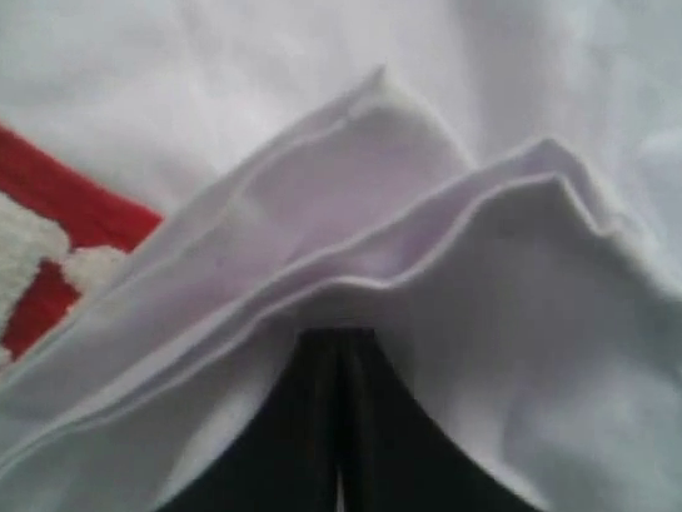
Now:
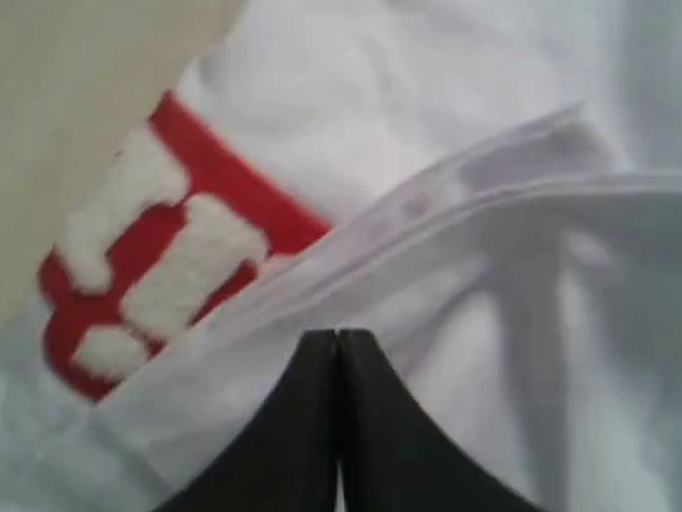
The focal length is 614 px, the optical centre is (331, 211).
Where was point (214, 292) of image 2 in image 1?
[18, 299]
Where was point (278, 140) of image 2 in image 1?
[64, 110]
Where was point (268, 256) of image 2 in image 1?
[71, 251]
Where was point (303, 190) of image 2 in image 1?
[103, 167]
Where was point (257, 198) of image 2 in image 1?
[46, 183]
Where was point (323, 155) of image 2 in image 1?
[123, 122]
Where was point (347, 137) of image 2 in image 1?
[152, 96]
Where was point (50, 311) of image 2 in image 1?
out of view
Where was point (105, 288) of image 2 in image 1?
out of view
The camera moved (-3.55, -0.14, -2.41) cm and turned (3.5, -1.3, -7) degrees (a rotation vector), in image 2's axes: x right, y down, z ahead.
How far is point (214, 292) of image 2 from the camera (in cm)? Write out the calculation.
Match in image 1: (18, 299)
Lens distortion: small
Without the rotation = (18, 299) rotated by (-3.5, 1.3, 7) degrees = (22, 298)
Shift in x = 22 − 214 = -192 px
Pixels from centre = 22 − 331 = -309 px
Depth = (focal length × move right − pixels from centre × move ahead) / shift = (614 × (-3.55) − (-309) × (-2.41)) / (-192) = (-2179.7 − 744.69) / (-192) = -2924.39 / (-192) = 15.2 cm
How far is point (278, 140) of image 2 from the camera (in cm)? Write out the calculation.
Match in image 1: (64, 110)
Lens distortion: small
Without the rotation = (64, 110) rotated by (-3.5, 1.3, 7) degrees = (95, 119)
Shift in x = 95 − 278 = -183 px
Pixels from centre = 95 − 331 = -236 px
Depth = (focal length × move right − pixels from centre × move ahead) / shift = (614 × (-3.55) − (-236) × (-2.41)) / (-183) = (-2179.7 − 568.76) / (-183) = -2748.46 / (-183) = 15.0 cm
